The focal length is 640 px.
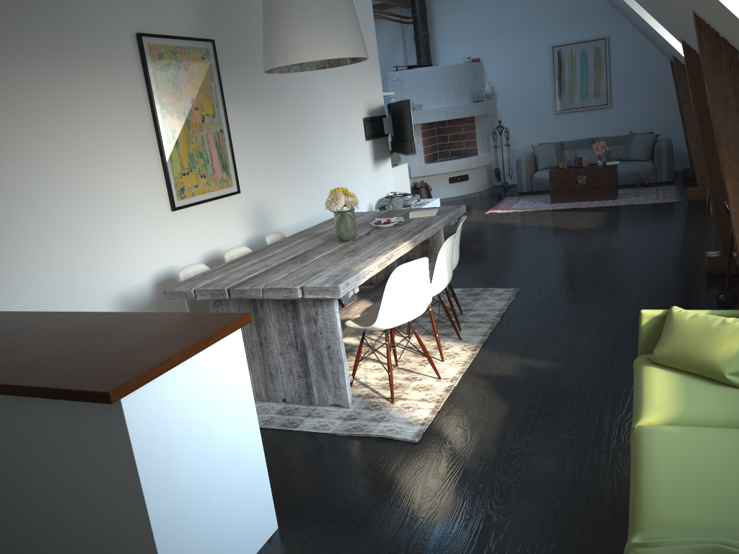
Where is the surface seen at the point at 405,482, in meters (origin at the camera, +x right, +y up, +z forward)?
(0.16, -0.91, 2.83)

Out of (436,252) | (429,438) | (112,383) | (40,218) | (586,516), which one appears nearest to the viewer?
(112,383)

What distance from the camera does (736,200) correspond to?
3.14 metres

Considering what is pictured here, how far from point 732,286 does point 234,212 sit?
12.7 feet

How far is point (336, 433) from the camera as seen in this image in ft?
11.0

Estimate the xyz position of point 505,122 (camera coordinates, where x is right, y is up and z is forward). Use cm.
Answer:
(256, 291, 1205)

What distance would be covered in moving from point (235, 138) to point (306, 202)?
1184 millimetres

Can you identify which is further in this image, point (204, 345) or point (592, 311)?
point (592, 311)

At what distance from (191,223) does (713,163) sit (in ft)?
13.2

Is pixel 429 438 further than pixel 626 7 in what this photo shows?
No

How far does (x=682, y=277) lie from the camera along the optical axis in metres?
5.20

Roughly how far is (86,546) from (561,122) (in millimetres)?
11138

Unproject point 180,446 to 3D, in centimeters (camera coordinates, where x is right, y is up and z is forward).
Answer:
(-62, -56, 211)

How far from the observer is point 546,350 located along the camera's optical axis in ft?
13.4

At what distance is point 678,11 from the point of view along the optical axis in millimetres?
3566

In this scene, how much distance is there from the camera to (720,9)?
7.88 ft

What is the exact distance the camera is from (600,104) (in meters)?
11.3

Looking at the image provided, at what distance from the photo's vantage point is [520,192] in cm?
1103

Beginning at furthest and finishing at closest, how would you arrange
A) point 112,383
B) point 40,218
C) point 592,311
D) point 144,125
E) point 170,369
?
point 592,311, point 144,125, point 40,218, point 170,369, point 112,383

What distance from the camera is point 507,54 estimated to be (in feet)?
38.4

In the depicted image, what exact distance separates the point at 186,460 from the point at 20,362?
26.7 inches

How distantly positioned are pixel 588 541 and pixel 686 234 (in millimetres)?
5160

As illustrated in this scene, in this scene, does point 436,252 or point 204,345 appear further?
point 436,252
